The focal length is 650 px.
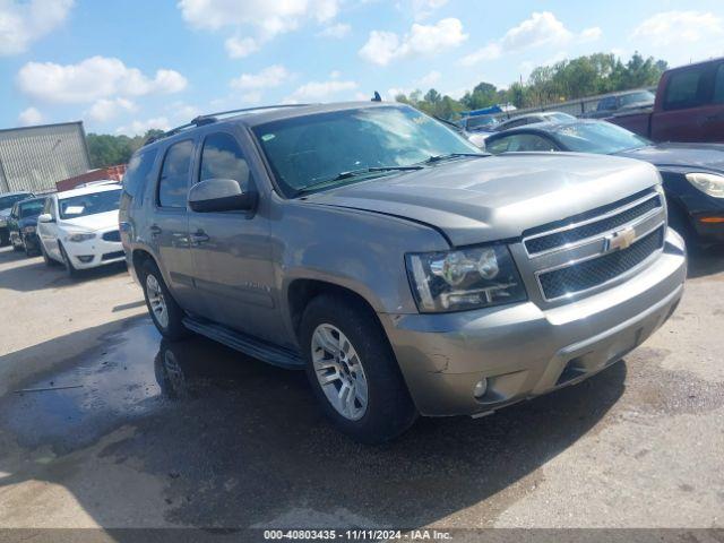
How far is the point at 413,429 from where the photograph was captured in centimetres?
379

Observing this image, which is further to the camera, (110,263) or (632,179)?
(110,263)

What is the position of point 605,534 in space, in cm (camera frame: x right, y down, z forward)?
(99, 106, 264)

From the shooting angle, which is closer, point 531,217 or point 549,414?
point 531,217

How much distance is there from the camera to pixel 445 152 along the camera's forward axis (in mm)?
4602

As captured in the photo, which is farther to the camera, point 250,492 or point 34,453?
point 34,453

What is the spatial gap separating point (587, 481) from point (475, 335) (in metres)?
0.89

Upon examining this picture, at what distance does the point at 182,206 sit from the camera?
5.17 m

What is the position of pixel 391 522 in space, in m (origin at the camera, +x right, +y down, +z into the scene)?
(0.14, 1.14, 2.96)

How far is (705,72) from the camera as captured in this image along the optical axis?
28.3 ft

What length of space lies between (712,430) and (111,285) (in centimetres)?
959

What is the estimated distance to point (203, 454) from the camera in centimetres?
394

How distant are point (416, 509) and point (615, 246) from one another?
5.30ft

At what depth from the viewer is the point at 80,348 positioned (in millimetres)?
6957

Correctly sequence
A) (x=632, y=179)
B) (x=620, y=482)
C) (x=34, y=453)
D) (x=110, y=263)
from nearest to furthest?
1. (x=620, y=482)
2. (x=632, y=179)
3. (x=34, y=453)
4. (x=110, y=263)

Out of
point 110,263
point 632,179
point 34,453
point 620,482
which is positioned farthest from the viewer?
point 110,263

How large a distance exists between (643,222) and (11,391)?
539 cm

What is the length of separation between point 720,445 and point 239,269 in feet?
9.65

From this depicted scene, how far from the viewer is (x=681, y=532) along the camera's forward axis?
260 centimetres

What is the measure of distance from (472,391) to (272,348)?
178 centimetres

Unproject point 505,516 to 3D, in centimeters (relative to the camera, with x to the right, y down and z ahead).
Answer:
(63, 108, 287)

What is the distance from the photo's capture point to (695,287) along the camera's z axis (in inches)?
221

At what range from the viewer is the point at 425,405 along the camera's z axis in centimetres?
316
